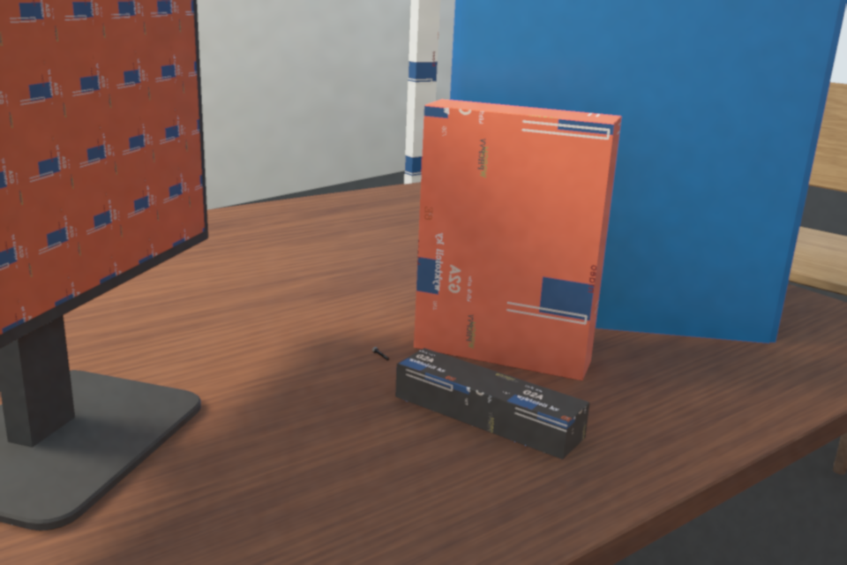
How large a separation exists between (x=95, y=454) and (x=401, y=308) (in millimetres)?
454

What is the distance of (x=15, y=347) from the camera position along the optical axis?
2.175ft

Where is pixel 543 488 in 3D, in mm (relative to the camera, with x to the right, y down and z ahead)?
(100, 173, 688)

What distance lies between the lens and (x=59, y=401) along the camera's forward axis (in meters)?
0.720

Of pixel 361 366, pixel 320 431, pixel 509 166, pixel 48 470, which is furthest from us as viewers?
pixel 361 366

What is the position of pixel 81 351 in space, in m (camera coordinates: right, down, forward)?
(-0.373, 0.076, 0.893)

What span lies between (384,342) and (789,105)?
52.4cm

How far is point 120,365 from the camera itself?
86.6 centimetres

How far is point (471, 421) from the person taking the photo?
2.554ft

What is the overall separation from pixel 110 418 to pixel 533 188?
0.461 m

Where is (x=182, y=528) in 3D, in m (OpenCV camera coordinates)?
(-0.182, 0.185, 0.618)

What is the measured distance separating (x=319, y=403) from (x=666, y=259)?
0.452 meters

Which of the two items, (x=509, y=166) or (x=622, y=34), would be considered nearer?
(x=509, y=166)

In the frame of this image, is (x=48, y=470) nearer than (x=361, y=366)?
Yes

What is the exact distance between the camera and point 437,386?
0.792m

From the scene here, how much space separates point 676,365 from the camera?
92.6cm

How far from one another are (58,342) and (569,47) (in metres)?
0.606

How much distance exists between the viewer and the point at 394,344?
947 millimetres

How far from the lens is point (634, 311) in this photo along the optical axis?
100.5 cm

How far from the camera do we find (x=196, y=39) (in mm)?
834

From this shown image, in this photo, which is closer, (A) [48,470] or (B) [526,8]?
(A) [48,470]

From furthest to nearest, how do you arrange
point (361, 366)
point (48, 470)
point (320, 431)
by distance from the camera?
point (361, 366)
point (320, 431)
point (48, 470)

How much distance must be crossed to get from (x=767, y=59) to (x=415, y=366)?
1.669ft
